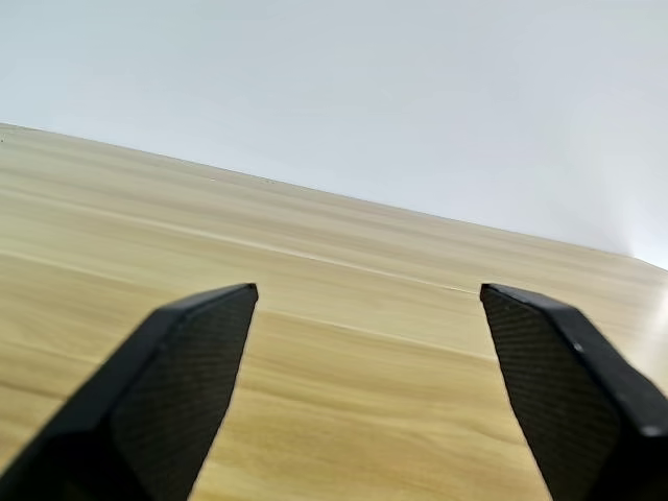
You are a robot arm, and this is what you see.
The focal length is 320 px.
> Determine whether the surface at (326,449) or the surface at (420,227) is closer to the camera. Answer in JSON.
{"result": "surface at (326,449)"}
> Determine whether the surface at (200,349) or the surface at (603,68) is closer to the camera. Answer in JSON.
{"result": "surface at (200,349)"}
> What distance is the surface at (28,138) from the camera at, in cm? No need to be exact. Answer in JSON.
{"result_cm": 51}
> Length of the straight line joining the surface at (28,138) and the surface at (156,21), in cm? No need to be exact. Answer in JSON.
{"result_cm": 28}
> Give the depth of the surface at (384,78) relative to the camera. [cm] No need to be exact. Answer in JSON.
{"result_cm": 48}
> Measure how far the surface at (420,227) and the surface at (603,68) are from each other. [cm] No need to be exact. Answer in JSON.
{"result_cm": 35}
